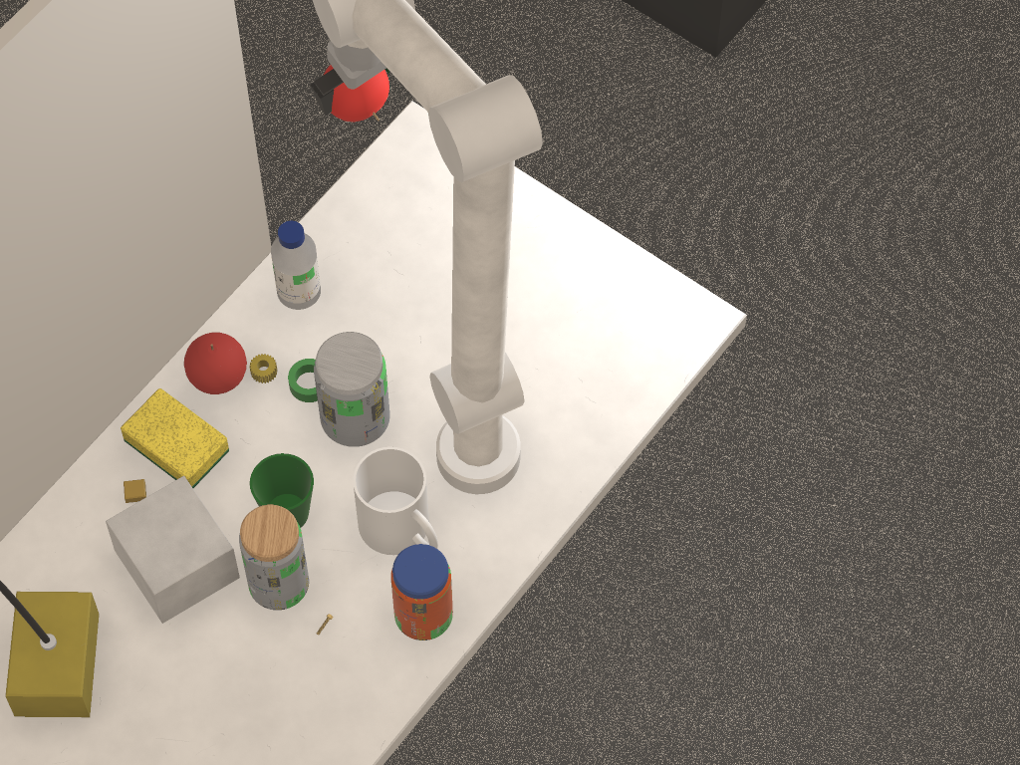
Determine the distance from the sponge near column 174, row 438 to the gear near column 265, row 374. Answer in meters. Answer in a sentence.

The real-world distance between the sponge near column 174, row 438 and the gear near column 265, row 374 is approximately 0.14 m.

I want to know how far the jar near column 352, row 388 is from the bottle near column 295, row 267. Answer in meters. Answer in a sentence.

The estimated distance from the bottle near column 295, row 267 to the jar near column 352, row 388 is 0.20 m.

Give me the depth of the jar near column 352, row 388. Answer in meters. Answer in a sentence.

Seen from the camera, the jar near column 352, row 388 lies at a depth of 2.96 m.

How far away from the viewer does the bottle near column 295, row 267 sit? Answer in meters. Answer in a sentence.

The range from the camera to the bottle near column 295, row 267 is 3.09 m.

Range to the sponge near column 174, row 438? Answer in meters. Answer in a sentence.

The sponge near column 174, row 438 sits 3.05 m from the camera.

